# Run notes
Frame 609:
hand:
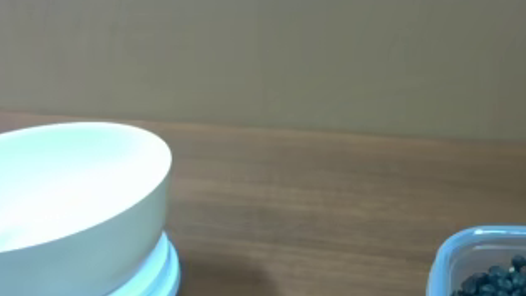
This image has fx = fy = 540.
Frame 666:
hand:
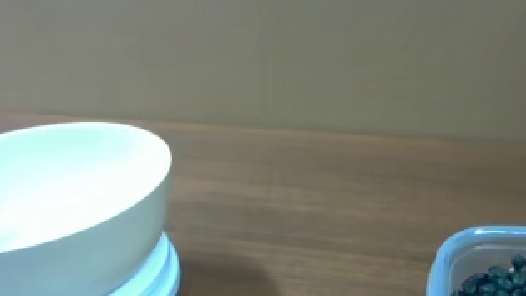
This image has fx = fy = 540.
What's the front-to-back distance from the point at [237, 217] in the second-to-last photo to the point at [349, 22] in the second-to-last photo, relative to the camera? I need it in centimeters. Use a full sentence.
The distance from the camera to the point at [349, 22] in the second-to-last photo minus the distance to the point at [237, 217] in the second-to-last photo comes out to 10.2 centimetres.
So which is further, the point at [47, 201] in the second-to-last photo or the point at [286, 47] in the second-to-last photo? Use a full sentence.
Of the point at [47, 201] in the second-to-last photo and the point at [286, 47] in the second-to-last photo, the more distant from the viewpoint is the point at [286, 47] in the second-to-last photo.
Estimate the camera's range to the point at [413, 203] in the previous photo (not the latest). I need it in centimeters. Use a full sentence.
In camera coordinates, the point at [413, 203] in the previous photo (not the latest) has a depth of 48.2 centimetres.
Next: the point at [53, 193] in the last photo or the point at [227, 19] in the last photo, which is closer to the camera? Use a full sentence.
Looking at the point at [53, 193] in the last photo and the point at [227, 19] in the last photo, what sits nearer the lens is the point at [53, 193] in the last photo.
